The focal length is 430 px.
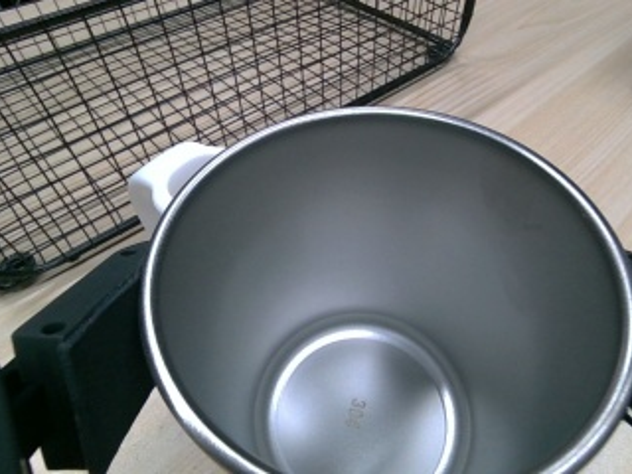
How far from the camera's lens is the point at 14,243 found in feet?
0.716

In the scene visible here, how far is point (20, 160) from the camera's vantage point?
0.257 metres

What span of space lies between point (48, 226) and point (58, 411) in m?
0.192

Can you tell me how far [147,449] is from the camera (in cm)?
15.4

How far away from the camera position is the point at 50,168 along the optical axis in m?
0.247

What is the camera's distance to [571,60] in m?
0.311

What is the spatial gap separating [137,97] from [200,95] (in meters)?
0.044

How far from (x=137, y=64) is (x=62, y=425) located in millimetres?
325

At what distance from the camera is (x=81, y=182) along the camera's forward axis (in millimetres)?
245

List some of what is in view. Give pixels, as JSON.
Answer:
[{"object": "cup", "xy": [392, 297]}]

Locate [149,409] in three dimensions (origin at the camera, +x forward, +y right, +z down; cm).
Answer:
(16.2, -6.2, 6.5)

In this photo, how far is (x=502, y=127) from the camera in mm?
263

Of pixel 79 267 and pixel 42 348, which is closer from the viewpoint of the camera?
pixel 42 348

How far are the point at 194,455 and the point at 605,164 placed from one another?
255mm

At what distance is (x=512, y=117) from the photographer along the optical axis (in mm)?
269

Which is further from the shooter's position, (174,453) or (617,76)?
(617,76)

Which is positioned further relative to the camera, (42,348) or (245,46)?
(245,46)

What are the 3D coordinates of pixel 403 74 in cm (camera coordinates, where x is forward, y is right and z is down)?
(28.7, 6.0, -11.0)
